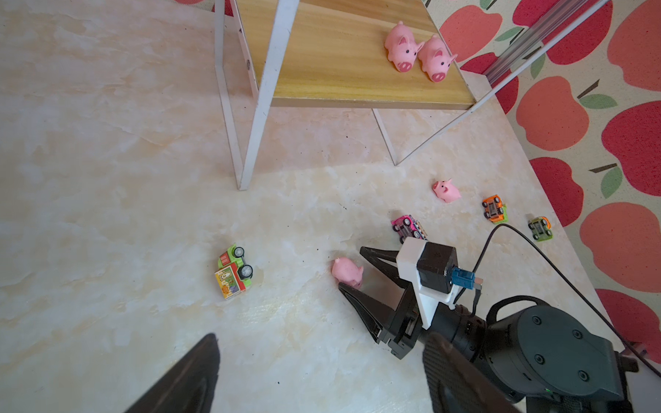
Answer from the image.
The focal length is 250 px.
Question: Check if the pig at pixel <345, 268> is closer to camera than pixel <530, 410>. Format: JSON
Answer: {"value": false}

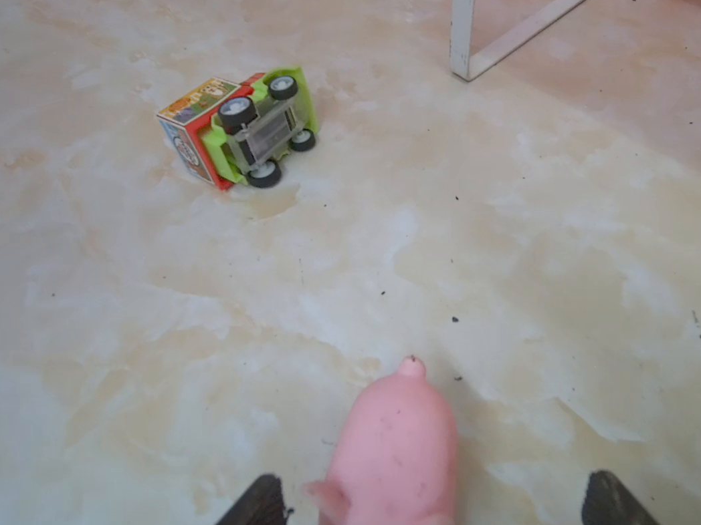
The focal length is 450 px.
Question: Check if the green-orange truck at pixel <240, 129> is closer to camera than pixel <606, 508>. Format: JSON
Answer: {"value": false}

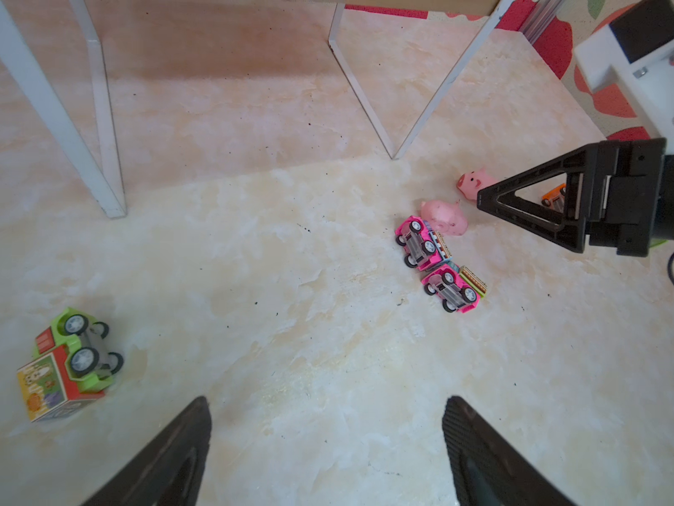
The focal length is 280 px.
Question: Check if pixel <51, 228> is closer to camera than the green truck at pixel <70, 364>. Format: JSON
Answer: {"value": false}

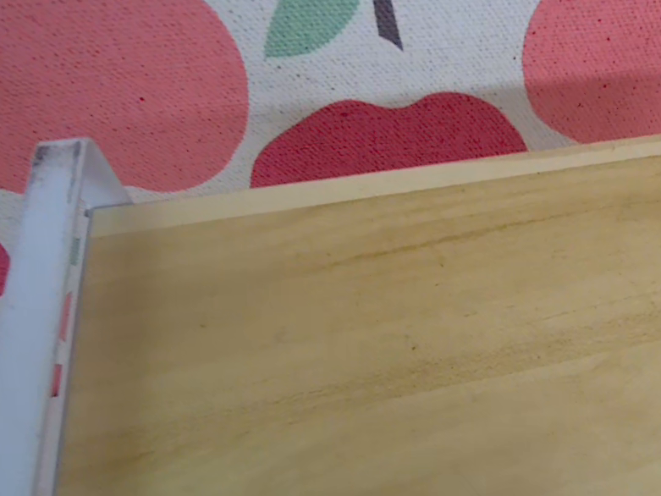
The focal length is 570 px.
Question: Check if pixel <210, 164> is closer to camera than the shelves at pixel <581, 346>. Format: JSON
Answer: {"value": false}

